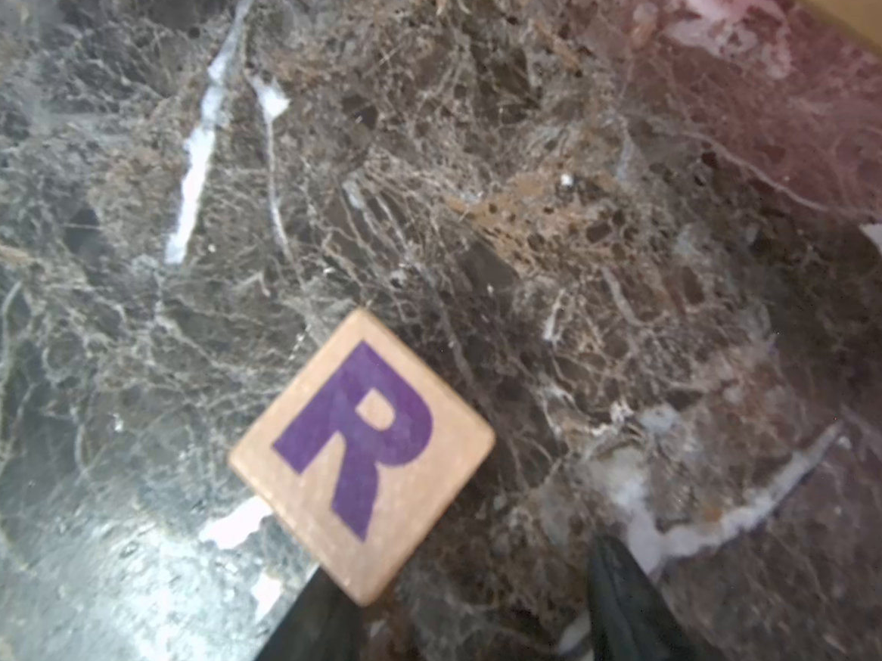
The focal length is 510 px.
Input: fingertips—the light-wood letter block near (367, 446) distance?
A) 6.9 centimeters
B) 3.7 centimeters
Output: B) 3.7 centimeters
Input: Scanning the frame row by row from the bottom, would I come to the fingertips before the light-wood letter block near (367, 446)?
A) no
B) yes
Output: B) yes
